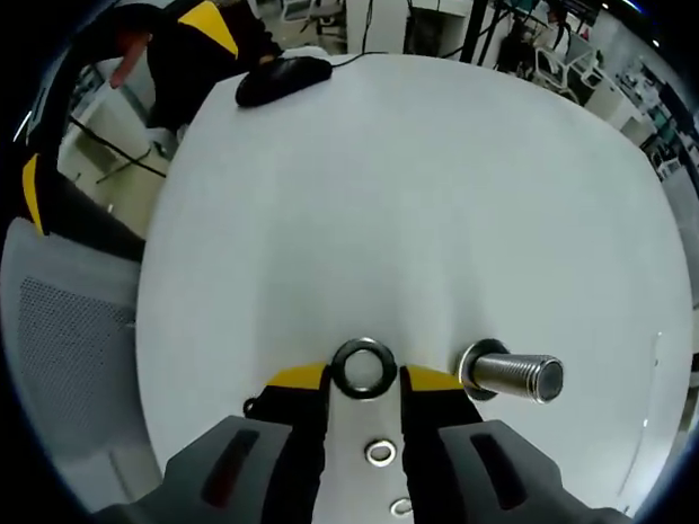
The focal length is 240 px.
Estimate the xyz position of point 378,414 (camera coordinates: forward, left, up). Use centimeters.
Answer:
(11.2, -1.5, -8.4)

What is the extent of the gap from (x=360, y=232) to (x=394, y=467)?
0.147 metres

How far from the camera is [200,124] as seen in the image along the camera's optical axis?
0.659ft

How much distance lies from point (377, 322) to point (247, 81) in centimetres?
25.4

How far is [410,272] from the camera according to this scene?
0.450 ft

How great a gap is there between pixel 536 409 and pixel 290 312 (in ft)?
0.585

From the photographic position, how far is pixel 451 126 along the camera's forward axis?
0.177 m

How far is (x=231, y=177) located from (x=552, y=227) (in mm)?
266

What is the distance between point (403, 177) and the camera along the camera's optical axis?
0.159 meters

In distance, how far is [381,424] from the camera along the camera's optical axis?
110 mm

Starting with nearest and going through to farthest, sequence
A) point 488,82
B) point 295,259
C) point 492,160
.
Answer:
1. point 295,259
2. point 492,160
3. point 488,82

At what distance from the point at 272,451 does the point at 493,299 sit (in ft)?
0.460

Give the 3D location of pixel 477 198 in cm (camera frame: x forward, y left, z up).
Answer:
(15.1, -9.2, 4.6)

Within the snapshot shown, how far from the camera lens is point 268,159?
171mm

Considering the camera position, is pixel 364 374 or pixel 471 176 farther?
pixel 471 176

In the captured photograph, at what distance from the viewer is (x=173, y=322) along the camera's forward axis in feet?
0.435

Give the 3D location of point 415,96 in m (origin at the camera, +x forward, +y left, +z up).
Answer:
(0.193, -0.065, 0.167)

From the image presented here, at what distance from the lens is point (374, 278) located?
0.137m

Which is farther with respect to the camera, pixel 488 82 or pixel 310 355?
pixel 488 82

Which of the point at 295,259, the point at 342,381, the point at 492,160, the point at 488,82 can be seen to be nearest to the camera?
the point at 342,381

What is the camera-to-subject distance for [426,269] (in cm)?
13.7

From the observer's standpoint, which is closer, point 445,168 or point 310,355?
point 310,355

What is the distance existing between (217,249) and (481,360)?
17.5 centimetres
